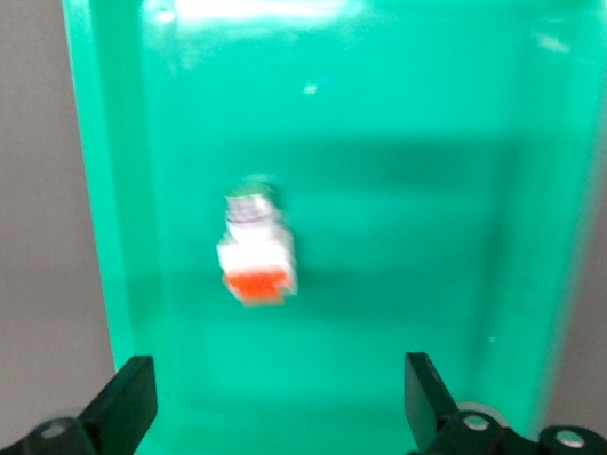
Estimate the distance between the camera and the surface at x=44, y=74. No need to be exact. 0.25 meters.
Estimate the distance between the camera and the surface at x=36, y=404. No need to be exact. 0.33 meters.
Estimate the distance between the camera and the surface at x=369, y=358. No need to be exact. 0.30 meters.
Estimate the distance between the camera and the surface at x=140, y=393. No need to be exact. 0.14 meters.
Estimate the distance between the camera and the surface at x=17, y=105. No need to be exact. 0.25 meters.
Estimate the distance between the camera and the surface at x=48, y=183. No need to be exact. 0.27 meters.
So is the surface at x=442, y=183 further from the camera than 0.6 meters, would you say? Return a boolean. False
